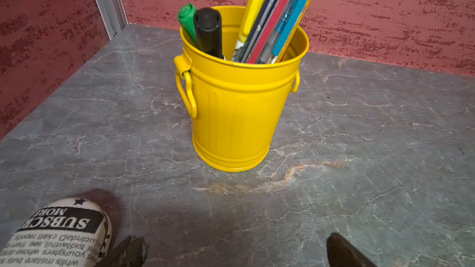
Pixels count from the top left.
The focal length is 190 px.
**Question:** Which way must you shift to be aligned with the newspaper-print cylinder near (53, 246): left or right?
**Answer:** left

**Question:** State the distance between the gripper fingertips and the yellow pencil cup near (239, 109).
**Answer:** about 8.1 cm

**Question:** Figure out if the end effector must move up or down in its own image frame to point at the newspaper-print cylinder near (53, 246).
**Answer:** down

